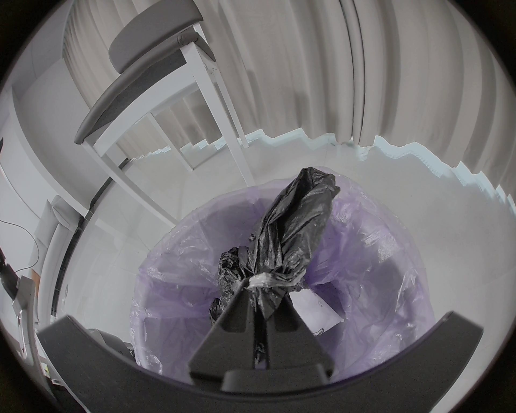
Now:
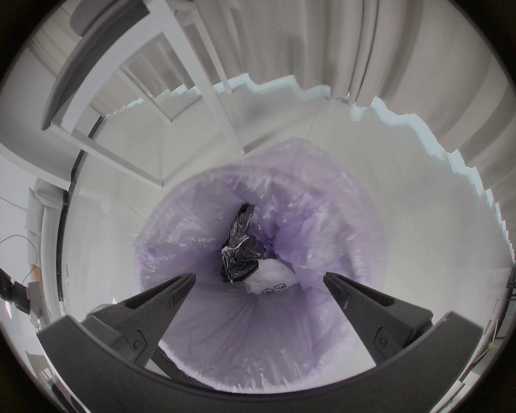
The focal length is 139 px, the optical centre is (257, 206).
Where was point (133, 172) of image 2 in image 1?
[153, 208]
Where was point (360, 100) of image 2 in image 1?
[363, 140]
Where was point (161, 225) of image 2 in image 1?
[175, 245]
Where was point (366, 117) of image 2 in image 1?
[371, 156]
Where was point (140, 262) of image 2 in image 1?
[145, 282]
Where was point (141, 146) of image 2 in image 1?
[162, 189]
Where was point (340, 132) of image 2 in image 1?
[350, 172]
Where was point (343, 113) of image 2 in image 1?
[350, 156]
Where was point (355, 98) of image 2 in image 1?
[359, 139]
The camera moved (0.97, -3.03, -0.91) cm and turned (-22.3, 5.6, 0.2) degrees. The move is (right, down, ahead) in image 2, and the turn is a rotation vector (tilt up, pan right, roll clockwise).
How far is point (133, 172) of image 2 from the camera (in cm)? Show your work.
In image 1: (153, 208)
Lens distortion: too large to triangulate
Depth ~ 34.1 cm
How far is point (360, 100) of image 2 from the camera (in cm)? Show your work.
In image 1: (363, 140)
Lens distortion: too large to triangulate
Depth ~ 32.0 cm
